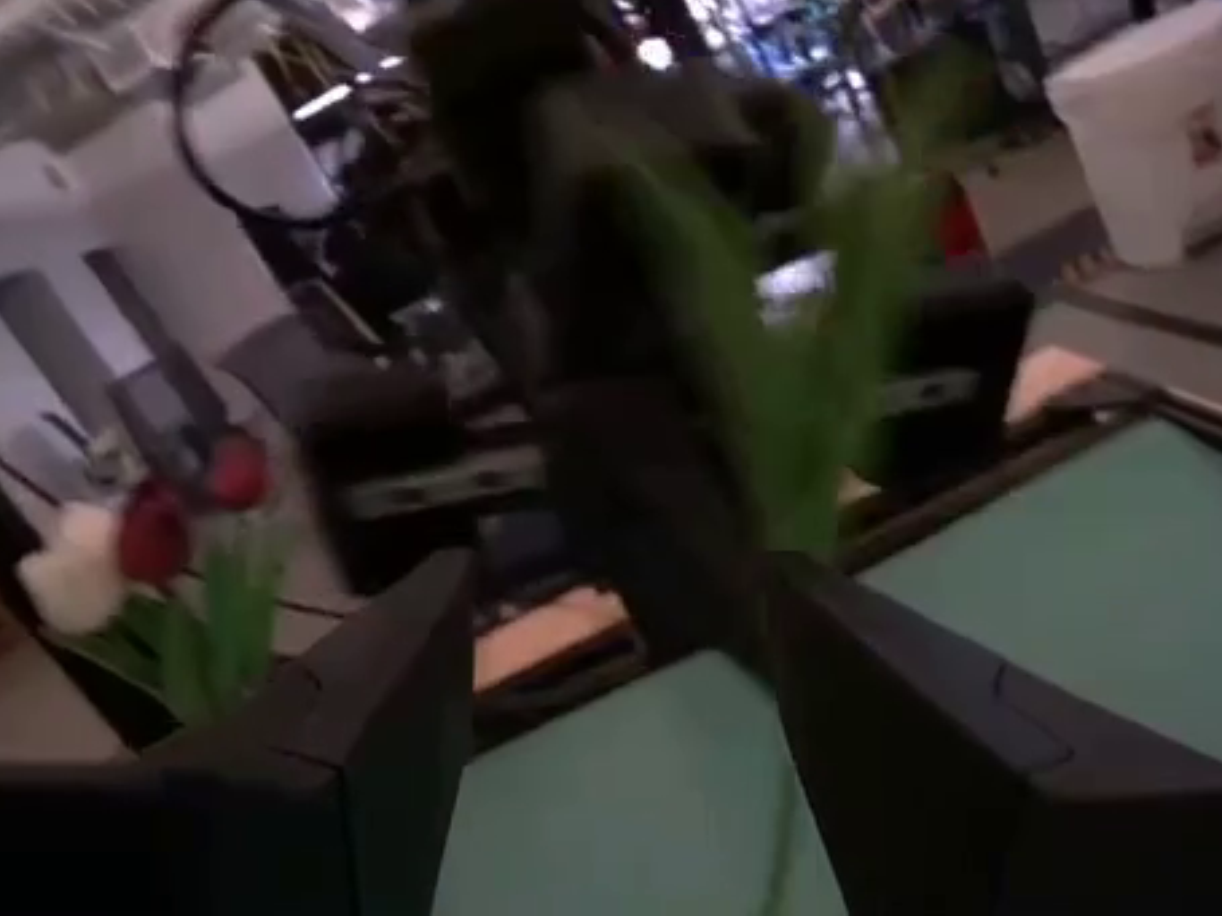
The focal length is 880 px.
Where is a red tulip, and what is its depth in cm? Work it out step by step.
Pixel: (151, 522)
Edges: (154, 479), (154, 584)
Size in the image = 584 - 479 = 105 px
True size ≈ 4.9 cm
Depth = focal length × true size / size in the image = 880 × 4.9 / 105 = 41.1 cm
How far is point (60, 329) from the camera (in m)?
4.97
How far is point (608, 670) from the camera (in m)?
0.65
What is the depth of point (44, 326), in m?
4.94
